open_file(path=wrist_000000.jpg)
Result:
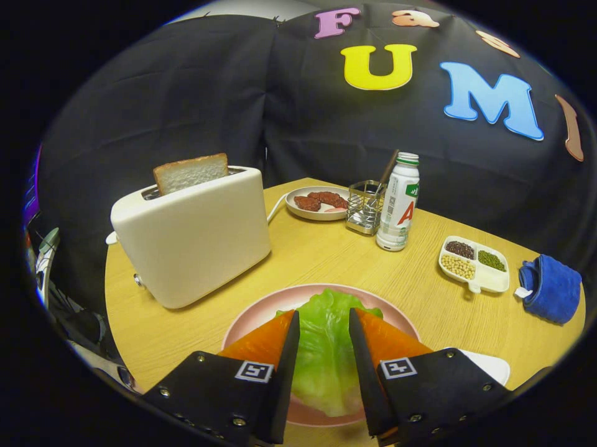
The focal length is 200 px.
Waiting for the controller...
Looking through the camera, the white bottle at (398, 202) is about 31.8 cm away.
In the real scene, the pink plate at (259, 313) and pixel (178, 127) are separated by 97.2 cm, point to point.
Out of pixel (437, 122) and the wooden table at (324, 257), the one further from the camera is pixel (437, 122).
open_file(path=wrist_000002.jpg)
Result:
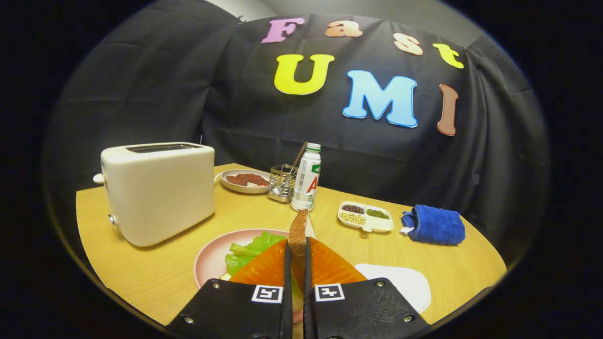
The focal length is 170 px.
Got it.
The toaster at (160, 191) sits 20.0 cm from the camera.
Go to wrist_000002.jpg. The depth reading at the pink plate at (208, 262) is 18.0 cm.
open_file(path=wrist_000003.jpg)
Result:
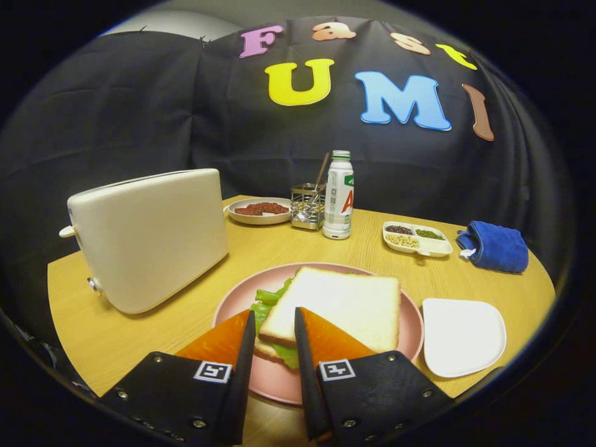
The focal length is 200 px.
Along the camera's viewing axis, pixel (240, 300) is 21.1 cm out.
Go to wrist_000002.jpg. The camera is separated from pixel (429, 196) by 71.7 cm.
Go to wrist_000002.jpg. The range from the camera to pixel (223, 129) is 97.6 cm.
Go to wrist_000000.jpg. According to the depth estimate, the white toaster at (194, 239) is 23.6 cm from the camera.
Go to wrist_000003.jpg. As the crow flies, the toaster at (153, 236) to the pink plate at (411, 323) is 31.1 cm.
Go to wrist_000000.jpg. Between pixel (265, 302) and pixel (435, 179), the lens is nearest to pixel (265, 302).
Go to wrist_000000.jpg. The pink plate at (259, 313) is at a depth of 21.9 cm.
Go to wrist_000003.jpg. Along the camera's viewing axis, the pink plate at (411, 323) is 16.8 cm out.
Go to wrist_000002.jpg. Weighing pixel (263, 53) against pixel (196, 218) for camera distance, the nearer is pixel (196, 218).
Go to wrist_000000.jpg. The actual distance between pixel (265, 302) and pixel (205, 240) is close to 12.0 cm.
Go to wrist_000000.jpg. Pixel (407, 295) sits 25.6 cm from the camera.
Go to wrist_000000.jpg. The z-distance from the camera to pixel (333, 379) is 11.0 cm.
